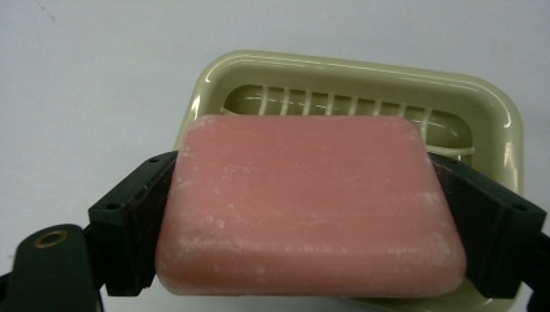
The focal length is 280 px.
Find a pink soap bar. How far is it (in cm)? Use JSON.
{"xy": [308, 213], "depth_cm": 6.7}
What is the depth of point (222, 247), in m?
0.06
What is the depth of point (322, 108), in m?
0.13
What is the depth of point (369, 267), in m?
0.06
